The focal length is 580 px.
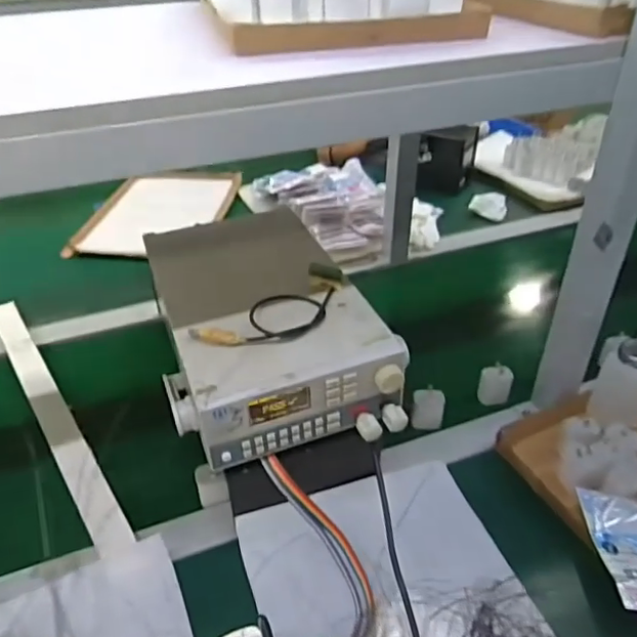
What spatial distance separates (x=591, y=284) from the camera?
0.66 metres

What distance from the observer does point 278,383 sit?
1.869 feet

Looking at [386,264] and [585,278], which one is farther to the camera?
[386,264]

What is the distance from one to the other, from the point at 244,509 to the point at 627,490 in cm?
43.1

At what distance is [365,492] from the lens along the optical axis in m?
0.60

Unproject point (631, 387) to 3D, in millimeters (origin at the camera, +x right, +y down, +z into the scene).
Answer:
(387, 85, 720)

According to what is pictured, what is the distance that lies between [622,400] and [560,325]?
12.6cm

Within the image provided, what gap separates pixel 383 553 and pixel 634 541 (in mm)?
272

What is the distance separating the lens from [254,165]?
158.1cm

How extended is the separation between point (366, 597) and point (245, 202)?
2.998 feet

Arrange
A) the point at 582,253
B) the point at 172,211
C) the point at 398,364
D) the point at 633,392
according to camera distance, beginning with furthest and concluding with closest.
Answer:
the point at 172,211, the point at 633,392, the point at 582,253, the point at 398,364

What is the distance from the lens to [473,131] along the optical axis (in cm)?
131.5

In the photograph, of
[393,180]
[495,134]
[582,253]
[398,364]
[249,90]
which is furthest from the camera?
[495,134]

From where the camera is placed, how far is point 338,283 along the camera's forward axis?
0.68 m

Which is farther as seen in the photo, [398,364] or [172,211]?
[172,211]

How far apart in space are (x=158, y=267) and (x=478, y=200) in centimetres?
77.0

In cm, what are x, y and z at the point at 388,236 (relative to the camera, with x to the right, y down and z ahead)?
(13.1, -15.4, 108.5)

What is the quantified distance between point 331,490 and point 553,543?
261 mm

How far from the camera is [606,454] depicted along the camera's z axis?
66.6 cm

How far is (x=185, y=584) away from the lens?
587mm

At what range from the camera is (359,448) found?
0.61 meters

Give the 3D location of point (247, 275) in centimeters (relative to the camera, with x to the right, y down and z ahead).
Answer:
(-8.8, -5.3, 72.1)

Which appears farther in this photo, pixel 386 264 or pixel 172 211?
pixel 172 211
